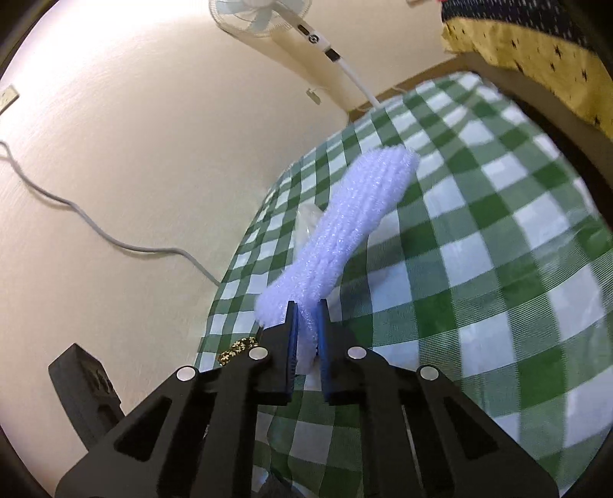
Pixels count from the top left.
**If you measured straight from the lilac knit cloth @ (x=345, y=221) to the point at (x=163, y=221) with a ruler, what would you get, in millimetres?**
roughly 340 millimetres

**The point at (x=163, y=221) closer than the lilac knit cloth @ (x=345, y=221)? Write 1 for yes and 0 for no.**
0

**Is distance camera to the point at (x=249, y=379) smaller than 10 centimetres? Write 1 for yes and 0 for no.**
1

